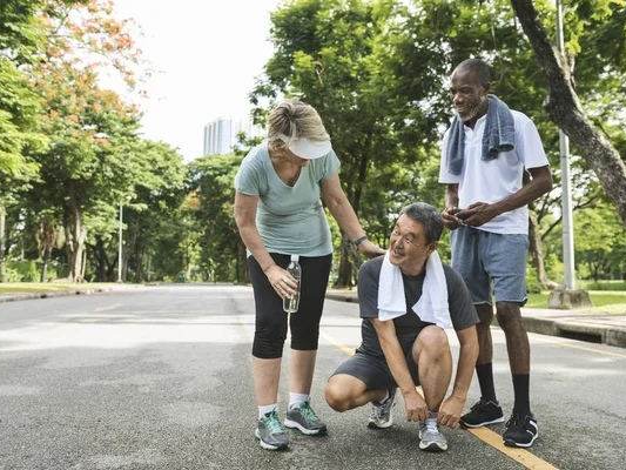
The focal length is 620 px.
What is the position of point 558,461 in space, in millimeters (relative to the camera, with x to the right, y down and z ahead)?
(1167, 1075, 2909)

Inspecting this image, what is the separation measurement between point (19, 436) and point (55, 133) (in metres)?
26.3

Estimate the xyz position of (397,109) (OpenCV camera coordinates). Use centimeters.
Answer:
(212, -314, 1542)

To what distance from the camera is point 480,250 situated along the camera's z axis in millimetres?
3647

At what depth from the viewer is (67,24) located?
18.0 meters

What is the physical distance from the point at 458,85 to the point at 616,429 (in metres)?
2.20

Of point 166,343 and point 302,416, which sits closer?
point 302,416

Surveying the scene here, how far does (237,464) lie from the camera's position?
2925mm

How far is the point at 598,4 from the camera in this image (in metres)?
10.6

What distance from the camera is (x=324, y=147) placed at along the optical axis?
326 centimetres

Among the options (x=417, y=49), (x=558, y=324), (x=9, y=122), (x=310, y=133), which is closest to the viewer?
(x=310, y=133)

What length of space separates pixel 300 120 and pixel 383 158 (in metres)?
21.5

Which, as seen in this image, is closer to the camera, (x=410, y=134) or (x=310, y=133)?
(x=310, y=133)

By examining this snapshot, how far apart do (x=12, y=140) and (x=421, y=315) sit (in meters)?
20.2

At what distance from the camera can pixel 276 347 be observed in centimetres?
340

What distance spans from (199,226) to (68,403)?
58.9 m

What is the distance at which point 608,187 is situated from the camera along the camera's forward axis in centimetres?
1084

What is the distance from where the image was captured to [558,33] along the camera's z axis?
12.0 m

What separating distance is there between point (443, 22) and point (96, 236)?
4078 centimetres

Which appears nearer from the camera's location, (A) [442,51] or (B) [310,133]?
(B) [310,133]

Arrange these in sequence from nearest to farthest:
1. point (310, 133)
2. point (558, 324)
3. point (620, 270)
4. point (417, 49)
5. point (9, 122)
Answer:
point (310, 133), point (558, 324), point (417, 49), point (9, 122), point (620, 270)

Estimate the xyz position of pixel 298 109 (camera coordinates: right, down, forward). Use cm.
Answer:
(-7, -64, 317)

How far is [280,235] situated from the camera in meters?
3.54
